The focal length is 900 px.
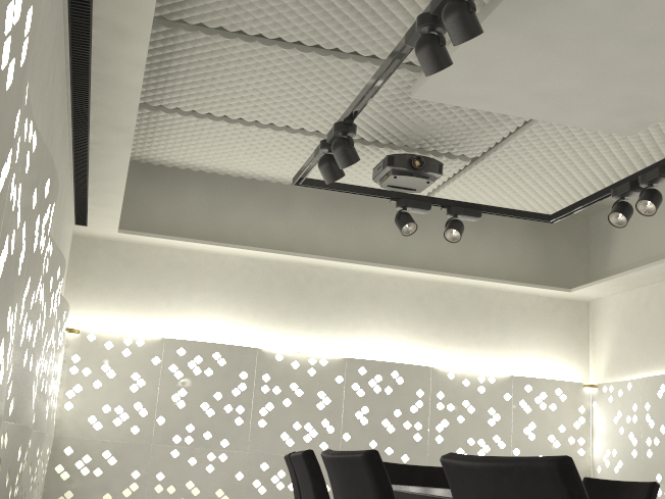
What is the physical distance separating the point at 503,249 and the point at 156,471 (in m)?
2.89

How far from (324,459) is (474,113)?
8.69 feet

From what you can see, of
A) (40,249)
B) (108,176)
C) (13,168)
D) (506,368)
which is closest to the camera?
(13,168)

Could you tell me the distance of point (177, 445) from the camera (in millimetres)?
5605

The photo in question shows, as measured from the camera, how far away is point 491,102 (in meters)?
3.59

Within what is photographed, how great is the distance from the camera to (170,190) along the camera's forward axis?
19.9 ft

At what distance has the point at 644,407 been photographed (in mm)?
5768

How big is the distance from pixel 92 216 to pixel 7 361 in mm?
3545

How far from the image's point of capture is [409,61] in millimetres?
4462

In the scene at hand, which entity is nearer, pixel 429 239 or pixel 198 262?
pixel 198 262

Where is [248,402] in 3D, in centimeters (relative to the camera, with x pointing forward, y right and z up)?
(575, -53, -97)

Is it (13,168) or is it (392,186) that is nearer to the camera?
(13,168)

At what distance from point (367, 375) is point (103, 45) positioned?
11.4ft

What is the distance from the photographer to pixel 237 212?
6137 millimetres

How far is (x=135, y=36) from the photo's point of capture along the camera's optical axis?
294cm

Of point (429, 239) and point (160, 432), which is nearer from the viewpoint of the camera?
point (160, 432)

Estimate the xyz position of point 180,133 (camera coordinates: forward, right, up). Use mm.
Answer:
(5207, -884, 674)

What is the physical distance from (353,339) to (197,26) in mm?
2845

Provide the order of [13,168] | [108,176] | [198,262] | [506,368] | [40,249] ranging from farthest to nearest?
1. [506,368]
2. [198,262]
3. [108,176]
4. [40,249]
5. [13,168]

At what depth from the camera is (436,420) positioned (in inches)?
238

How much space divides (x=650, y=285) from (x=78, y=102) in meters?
4.02

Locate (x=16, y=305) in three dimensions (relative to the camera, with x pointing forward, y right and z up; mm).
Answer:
(1997, -699, -124)

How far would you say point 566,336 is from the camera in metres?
6.59
